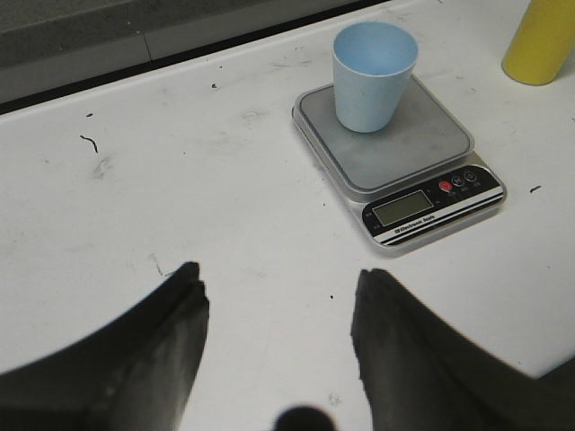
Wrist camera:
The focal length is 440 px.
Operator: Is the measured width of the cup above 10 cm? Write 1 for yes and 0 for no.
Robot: 0
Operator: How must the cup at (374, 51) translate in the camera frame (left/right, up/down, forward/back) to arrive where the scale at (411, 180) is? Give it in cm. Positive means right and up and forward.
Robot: 3.6, -12.2, -0.3
